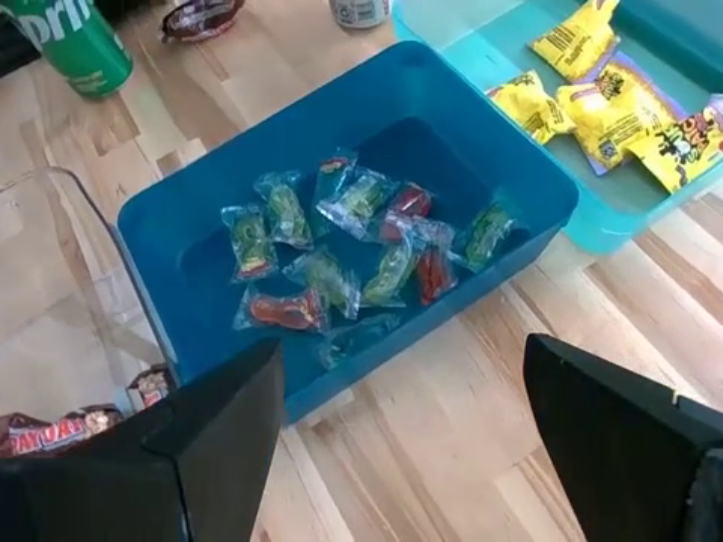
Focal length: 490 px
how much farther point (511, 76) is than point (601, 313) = 9.6 cm
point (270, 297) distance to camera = 35.2 cm
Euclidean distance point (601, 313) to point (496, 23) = 28.8 cm
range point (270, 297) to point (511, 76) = 27.9 cm
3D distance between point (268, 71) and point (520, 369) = 35.3 cm
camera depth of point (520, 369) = 31.7 cm
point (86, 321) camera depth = 38.0 cm
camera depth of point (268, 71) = 46.7 cm
